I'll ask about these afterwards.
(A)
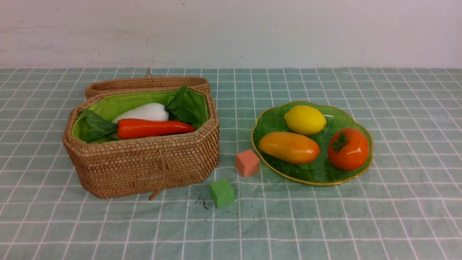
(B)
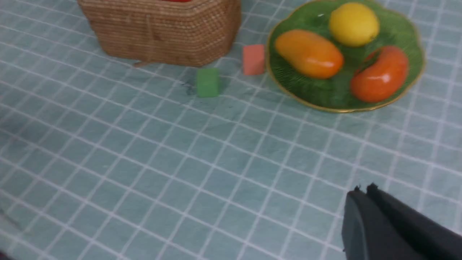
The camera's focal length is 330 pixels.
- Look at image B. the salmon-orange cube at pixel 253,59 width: 3.7 centimetres
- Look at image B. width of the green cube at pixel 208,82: 3.8 centimetres
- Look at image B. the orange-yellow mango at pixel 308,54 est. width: 6.8 centimetres
